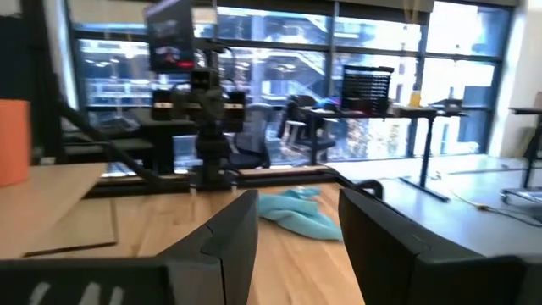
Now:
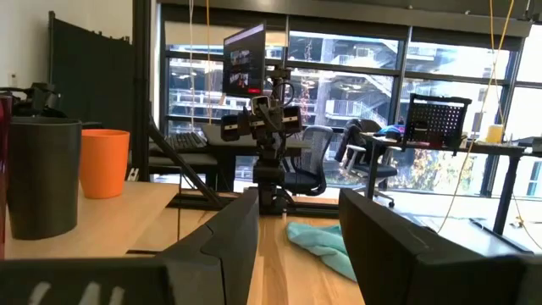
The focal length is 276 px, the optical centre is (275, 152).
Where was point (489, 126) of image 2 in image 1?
[410, 92]
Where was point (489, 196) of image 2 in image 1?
[412, 156]
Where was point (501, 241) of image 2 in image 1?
[425, 192]
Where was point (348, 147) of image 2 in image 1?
[288, 123]
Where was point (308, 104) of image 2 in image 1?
[244, 87]
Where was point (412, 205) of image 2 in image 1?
[350, 172]
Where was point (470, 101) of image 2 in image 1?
[394, 69]
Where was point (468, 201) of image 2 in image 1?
[396, 162]
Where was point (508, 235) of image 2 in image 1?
[429, 187]
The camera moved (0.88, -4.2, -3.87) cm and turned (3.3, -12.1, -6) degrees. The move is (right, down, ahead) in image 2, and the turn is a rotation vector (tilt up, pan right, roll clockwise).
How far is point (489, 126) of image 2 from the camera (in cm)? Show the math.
Match in image 1: (410, 92)
Lens distortion: small
With the camera's turn undone = (410, 92) rotated by (-3.3, 12.1, 6) degrees = (496, 121)
Shift in x = 496 − 489 = 7 px, too small to triangulate
Estimated depth ≈ 270.0 cm
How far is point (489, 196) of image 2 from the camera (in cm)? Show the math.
Match in image 1: (412, 156)
Lens distortion: small
With the camera's turn undone = (412, 156) rotated by (-3.3, 12.1, 6) degrees = (493, 194)
Shift in x = 493 − 489 = 4 px, too small to triangulate
Estimated depth ≈ 403.3 cm
